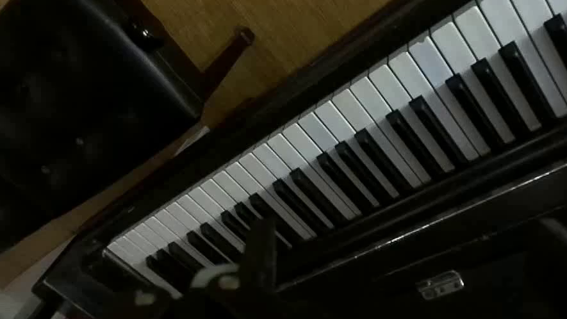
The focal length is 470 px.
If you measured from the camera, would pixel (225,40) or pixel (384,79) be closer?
The closer one is pixel (384,79).
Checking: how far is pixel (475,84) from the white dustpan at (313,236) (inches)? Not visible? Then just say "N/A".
N/A
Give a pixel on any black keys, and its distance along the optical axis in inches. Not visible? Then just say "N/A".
(436,125), 19 inches
